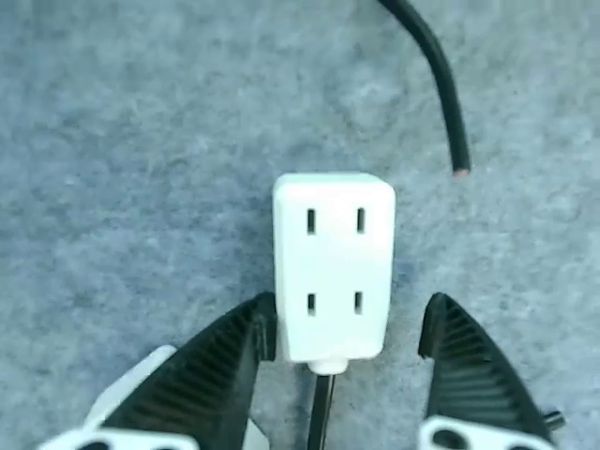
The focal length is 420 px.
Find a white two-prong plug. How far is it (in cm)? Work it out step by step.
Pixel: (332, 217)
Opposite edges: (276, 273), (391, 273)
Span in the image = 391 − 276 = 115 px
Actual span ≈ 2.9 cm
Distance from the camera = focal length × actual span ÷ span in the image = 420 × 2.9 ÷ 115 = 10.6 cm
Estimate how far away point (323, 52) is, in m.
0.111
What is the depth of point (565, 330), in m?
0.141
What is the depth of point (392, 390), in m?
0.137
